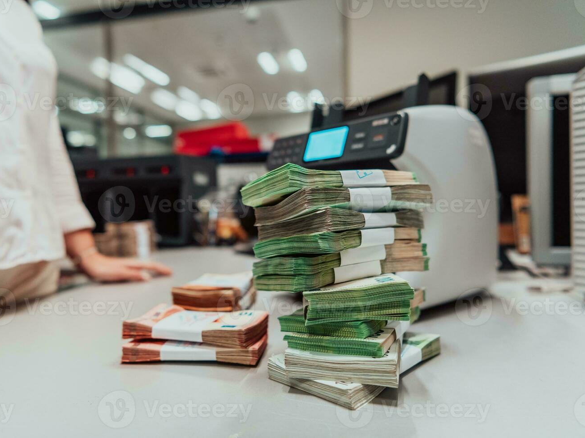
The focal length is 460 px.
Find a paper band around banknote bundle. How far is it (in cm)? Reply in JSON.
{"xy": [183, 325], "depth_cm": 41.8}
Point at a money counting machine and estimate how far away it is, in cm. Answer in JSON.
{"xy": [435, 166], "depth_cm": 51.9}
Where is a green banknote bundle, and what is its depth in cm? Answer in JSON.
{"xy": [318, 180], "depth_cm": 37.2}
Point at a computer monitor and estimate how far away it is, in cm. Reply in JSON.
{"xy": [549, 167], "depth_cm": 74.9}
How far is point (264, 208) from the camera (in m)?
0.403
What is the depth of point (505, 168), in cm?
99.6
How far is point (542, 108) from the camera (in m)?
0.750
